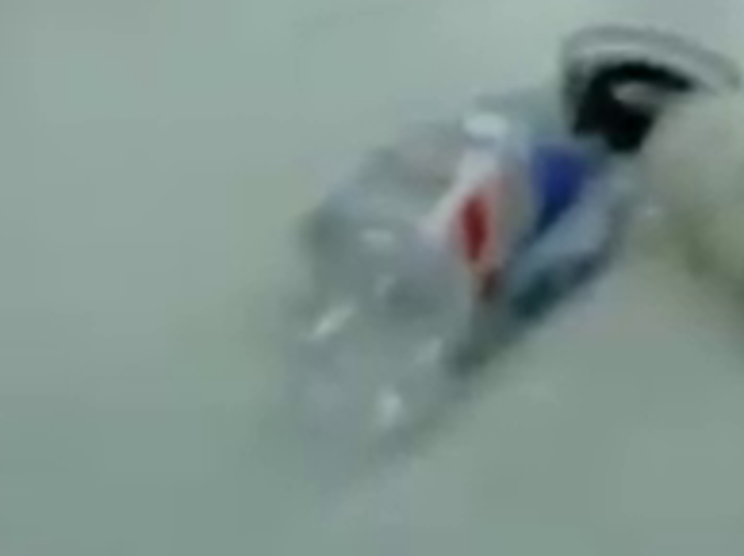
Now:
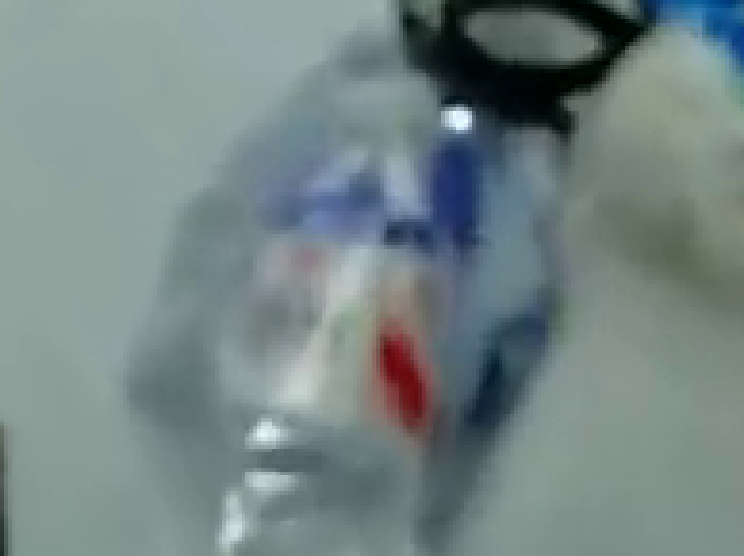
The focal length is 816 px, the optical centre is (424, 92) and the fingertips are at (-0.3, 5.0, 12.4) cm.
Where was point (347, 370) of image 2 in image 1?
[439, 211]
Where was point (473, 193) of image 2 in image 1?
[573, 188]
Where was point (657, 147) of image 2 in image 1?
[693, 161]
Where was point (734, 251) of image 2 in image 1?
[728, 240]
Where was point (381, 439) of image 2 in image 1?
[450, 264]
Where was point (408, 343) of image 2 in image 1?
[486, 207]
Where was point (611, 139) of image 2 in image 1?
[664, 154]
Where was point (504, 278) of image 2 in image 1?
[574, 236]
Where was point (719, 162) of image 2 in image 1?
[730, 174]
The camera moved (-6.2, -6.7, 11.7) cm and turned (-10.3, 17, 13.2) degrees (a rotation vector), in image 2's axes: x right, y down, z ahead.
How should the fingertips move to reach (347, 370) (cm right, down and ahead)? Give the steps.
Match in image 1: (439, 211)
Lens distortion: small
Corrected for the turn = (439, 211) rotated by (10.3, -17, -13.2) degrees = (204, 87)
Shift in y = 87 - 370 = -283 px
Pixels from centre = 87 - 92 = -5 px
Depth = (focal length × move down - pixels from centre × move ahead) / shift = (816 × (-6.7) - (-5) × 11.7) / (-283) = (-5467.2 - (-58.5)) / (-283) = -5408.7 / (-283) = 19.1 cm
Right of the camera ≈ -1.9 cm
Down from the camera ≈ 6.8 cm
Offset = (right, down, depth) - fingertips = (-1.9, 6.8, 19.1) - (-0.3, 5.0, 12.4) = (-1.6, 1.8, 6.7) cm
Between the fingers? no
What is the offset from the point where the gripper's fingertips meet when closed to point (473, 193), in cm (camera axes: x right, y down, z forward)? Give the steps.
Match in image 1: (573, 188)
Lens distortion: small
Corrected for the turn = (573, 188) rotated by (10.3, -17, -13.2) degrees = (331, 33)
Shift in y = 33 - 193 = -160 px
Pixels from centre = 33 - 92 = -59 px
Depth = (focal length × move down - pixels from centre × move ahead) / shift = (816 × (-6.7) - (-59) × 11.7) / (-160) = (-5467.2 - (-690.3)) / (-160) = -4776.9 / (-160) = 29.9 cm
Right of the camera = (x - centre x) × depth / focal length = (473 - 424) × 29.9 / 816 = 1.8 cm
Down from the camera = (y - centre y) × depth / focal length = (193 - 92) × 29.9 / 816 = 3.7 cm
Offset = (right, down, depth) - fingertips = (1.8, 3.7, 29.9) - (-0.3, 5.0, 12.4) = (2.1, -1.3, 17.5) cm
Between the fingers? no
